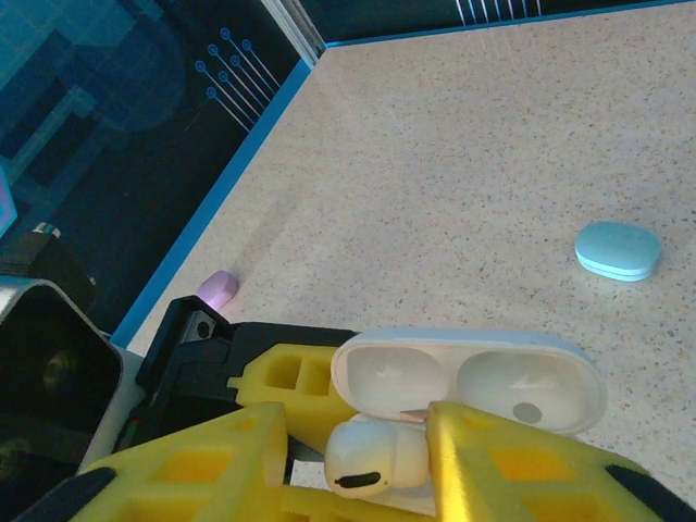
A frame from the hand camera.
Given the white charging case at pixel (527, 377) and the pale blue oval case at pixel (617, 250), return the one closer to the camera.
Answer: The white charging case is nearer.
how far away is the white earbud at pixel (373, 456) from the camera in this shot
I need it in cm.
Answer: Around 9.0 cm.
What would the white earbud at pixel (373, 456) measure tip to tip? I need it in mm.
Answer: Estimated 22 mm.
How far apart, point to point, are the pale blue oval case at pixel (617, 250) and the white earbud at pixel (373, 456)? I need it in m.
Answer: Best guess: 0.316 m.
